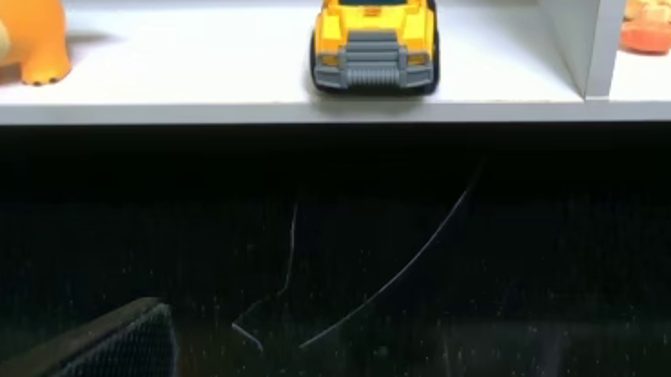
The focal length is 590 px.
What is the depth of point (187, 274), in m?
0.325
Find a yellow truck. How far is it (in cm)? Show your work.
Position in the image: (374, 53)
Edge pixels: (323, 6), (434, 6)
Span in pixels = 434 - 323 = 111 px
Actual span: about 5.4 cm
Depth = focal length * actual span / span in pixels = 590 * 5.4 / 111 = 28.7 cm
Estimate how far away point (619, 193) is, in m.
0.384
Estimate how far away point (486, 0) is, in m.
0.416
